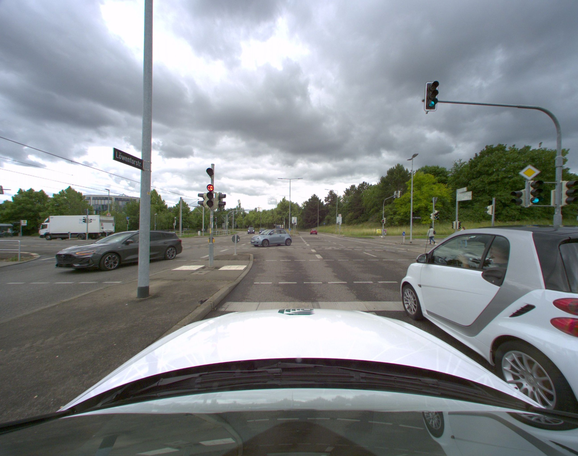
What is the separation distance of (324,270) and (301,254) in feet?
13.9

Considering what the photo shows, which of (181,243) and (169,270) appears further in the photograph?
(181,243)

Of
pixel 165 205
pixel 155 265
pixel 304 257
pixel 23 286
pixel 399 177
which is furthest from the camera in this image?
pixel 165 205

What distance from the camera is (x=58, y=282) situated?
6240 mm

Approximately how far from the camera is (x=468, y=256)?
275cm

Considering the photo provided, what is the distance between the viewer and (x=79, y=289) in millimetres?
5467

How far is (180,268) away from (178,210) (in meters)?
70.0

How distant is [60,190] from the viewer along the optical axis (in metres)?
53.6

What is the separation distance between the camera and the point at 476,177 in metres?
46.7

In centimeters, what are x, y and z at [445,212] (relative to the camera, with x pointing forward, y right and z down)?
(4494, 3173, -294)

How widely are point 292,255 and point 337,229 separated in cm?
5073

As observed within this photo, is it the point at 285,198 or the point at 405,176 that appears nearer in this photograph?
the point at 405,176

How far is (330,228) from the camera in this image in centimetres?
7395

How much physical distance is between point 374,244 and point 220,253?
550 inches

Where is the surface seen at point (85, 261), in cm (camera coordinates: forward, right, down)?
(789, -756, 127)

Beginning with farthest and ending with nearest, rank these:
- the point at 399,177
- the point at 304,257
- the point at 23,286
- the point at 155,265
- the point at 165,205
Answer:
the point at 165,205, the point at 399,177, the point at 304,257, the point at 155,265, the point at 23,286

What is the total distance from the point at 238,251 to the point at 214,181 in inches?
252

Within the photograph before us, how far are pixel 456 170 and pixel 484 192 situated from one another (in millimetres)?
10795

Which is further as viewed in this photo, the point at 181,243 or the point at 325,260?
the point at 181,243

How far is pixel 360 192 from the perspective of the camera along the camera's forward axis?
6984 centimetres

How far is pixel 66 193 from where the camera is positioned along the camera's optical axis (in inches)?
2134

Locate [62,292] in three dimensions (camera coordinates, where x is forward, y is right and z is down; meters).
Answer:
(5.28, -5.62, 1.59)

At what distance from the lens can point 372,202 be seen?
62668 mm
